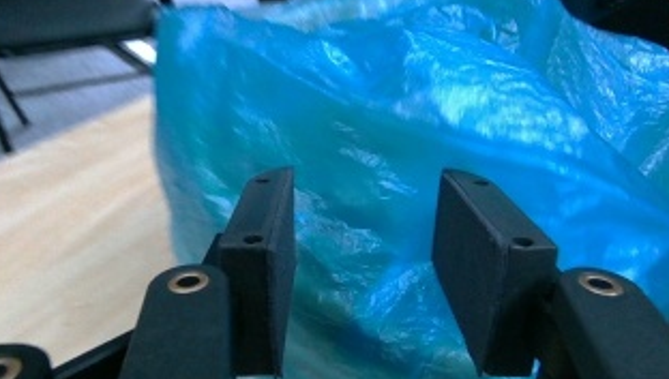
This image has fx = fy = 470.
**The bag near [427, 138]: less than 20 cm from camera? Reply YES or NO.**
YES

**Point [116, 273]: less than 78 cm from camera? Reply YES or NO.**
YES

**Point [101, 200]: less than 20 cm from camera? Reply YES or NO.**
NO

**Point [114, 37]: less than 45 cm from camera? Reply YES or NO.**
NO

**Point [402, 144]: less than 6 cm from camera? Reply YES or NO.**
NO

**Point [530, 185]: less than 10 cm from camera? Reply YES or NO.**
NO

